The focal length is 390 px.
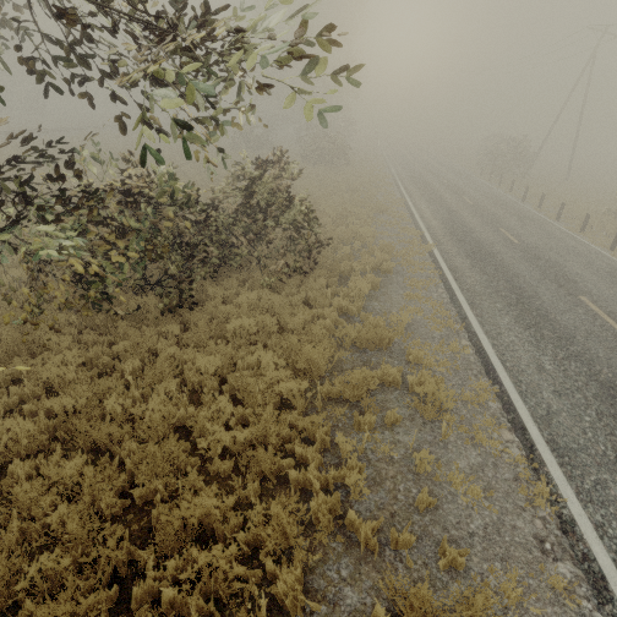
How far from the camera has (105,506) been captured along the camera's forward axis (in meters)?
5.07

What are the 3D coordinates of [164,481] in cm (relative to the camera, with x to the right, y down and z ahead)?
(-203, 242, 556)

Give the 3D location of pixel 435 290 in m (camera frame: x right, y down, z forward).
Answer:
(3.87, -0.59, 12.30)

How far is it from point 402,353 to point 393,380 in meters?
1.25

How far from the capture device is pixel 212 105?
4421 millimetres

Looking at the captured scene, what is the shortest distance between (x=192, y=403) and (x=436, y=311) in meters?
6.96

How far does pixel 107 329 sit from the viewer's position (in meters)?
8.70

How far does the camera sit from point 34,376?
688cm

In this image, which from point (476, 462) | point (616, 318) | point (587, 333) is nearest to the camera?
point (476, 462)

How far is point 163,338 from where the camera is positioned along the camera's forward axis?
8.81m

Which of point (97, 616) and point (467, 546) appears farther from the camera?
point (467, 546)

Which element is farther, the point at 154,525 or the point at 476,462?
the point at 476,462

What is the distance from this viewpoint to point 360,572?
15.9 feet

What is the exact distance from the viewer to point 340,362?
854 cm

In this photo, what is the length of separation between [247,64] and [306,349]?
18.9 ft

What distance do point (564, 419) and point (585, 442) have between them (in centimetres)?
53

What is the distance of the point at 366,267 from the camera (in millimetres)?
12624

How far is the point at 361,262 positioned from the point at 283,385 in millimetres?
6993

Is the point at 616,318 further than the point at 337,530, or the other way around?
the point at 616,318

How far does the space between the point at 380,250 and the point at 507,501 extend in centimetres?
973

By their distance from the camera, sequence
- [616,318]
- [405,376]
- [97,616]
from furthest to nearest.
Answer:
[616,318] → [405,376] → [97,616]
